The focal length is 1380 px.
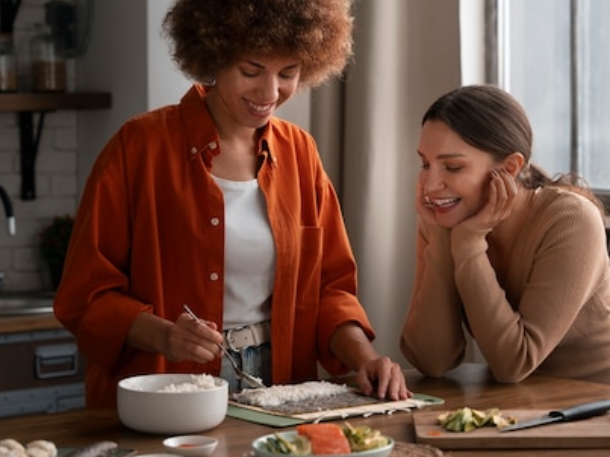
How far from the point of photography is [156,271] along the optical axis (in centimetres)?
264

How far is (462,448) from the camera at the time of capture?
2030 millimetres

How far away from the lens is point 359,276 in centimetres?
414

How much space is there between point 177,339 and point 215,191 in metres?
0.44

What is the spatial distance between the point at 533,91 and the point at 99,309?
2.01m

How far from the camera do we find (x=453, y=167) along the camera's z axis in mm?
2633

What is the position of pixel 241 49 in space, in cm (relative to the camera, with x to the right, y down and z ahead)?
(-12, -34, 261)

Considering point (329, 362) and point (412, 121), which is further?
point (412, 121)

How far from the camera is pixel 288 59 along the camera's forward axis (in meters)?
2.64

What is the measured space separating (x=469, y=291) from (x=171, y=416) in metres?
0.72

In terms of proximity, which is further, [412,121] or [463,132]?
[412,121]

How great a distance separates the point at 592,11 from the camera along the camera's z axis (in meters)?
3.94

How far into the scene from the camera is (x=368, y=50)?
4.08 meters

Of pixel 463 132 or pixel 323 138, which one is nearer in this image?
pixel 463 132

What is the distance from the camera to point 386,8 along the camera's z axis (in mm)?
4071

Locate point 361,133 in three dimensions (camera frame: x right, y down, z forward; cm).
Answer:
(17, -28, 408)

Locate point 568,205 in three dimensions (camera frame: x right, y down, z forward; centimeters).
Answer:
(50, -4, 263)

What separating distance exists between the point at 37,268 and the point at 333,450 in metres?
2.74

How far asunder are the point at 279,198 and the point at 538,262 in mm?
532

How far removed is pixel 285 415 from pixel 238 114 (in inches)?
26.3

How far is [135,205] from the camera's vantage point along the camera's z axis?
2.66 m
